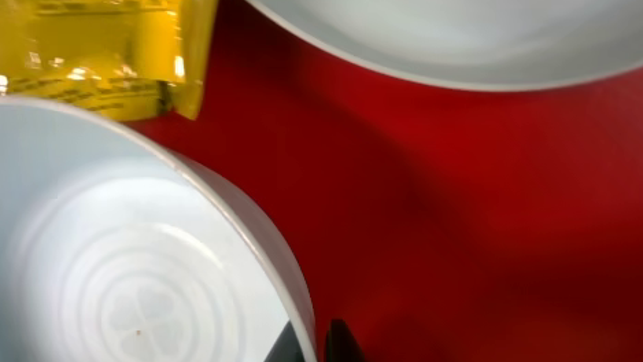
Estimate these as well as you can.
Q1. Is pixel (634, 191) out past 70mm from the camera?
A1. yep

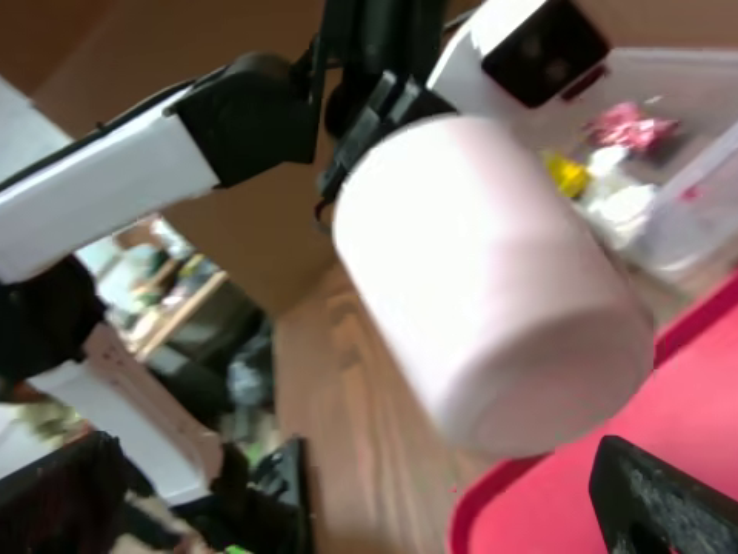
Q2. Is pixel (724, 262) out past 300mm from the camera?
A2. yep

